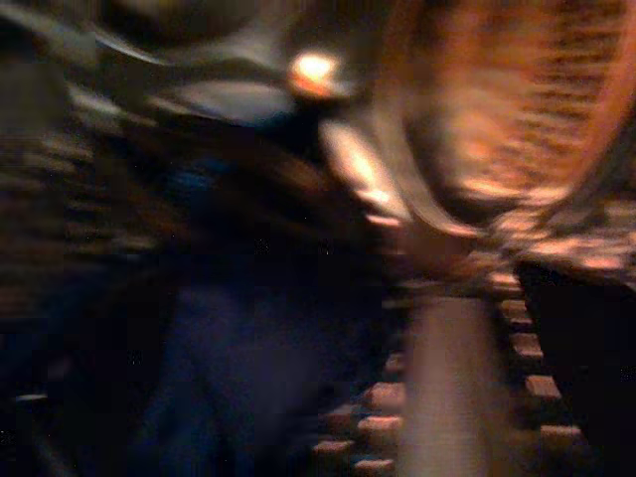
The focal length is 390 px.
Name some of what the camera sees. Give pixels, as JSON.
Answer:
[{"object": "navy garment", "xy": [248, 328]}]

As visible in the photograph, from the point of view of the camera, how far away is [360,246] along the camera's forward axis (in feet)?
1.238

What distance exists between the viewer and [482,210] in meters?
0.384

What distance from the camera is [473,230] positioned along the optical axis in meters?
0.390

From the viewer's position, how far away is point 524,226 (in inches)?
14.45

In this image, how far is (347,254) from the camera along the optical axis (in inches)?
14.81

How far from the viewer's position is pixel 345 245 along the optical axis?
0.372 m
